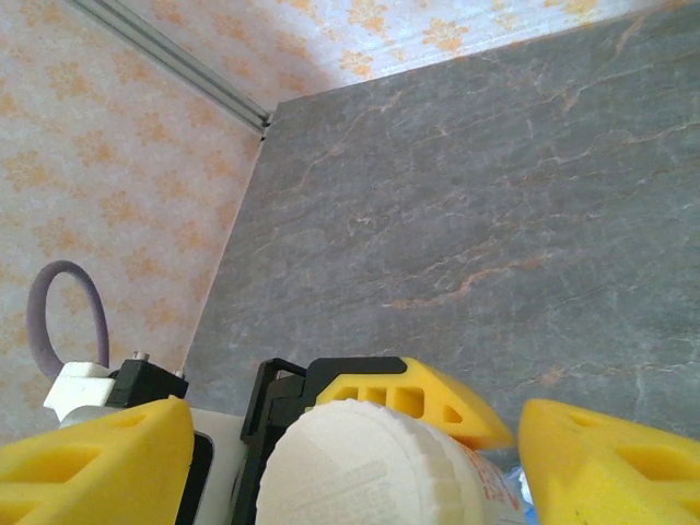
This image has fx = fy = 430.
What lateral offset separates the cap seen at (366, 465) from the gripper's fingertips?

right by 2 mm

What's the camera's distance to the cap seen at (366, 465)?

roughly 79 mm

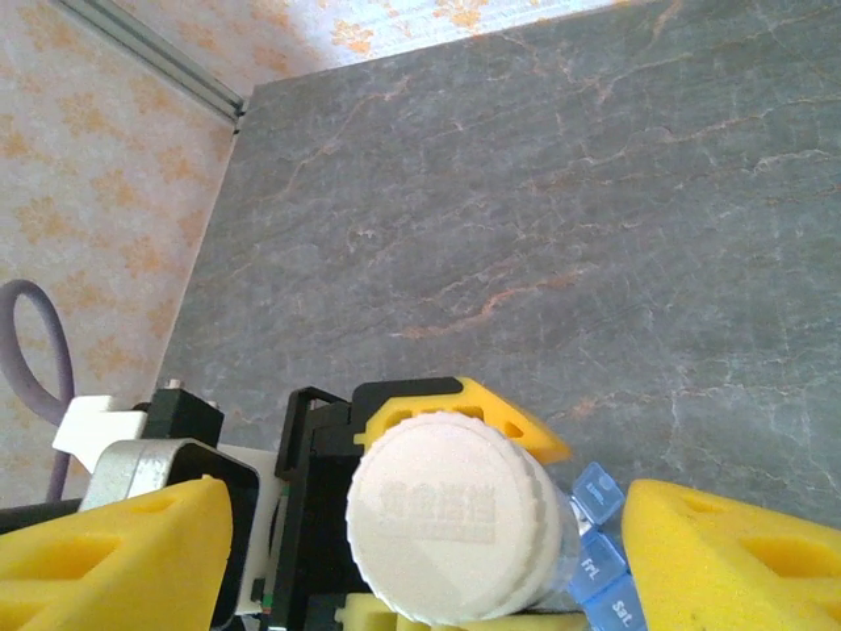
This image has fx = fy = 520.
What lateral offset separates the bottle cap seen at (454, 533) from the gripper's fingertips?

right by 5 mm

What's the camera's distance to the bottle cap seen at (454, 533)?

roughly 103 mm

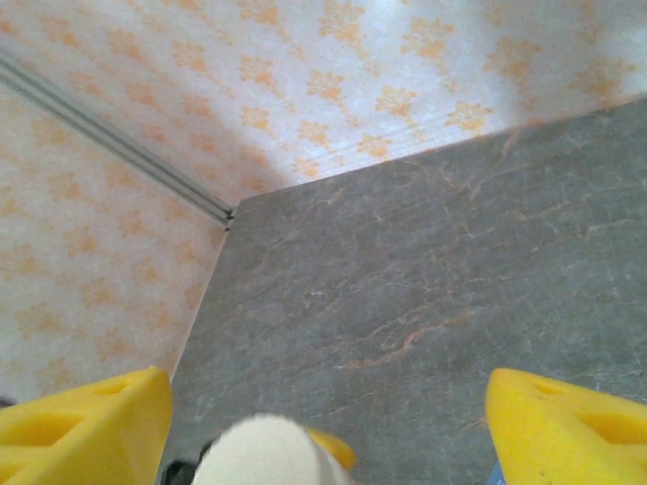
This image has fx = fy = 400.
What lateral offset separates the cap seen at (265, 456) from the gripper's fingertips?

left by 19 mm

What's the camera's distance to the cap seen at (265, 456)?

roughly 116 mm

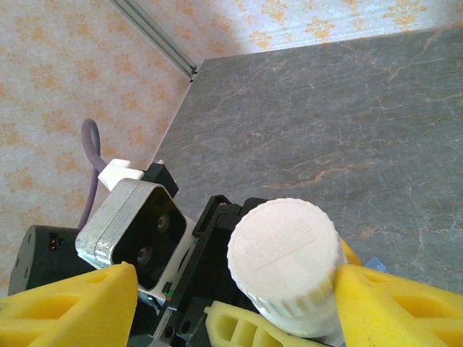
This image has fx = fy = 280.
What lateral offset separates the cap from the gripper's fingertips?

right by 17 mm

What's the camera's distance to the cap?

roughly 93 mm

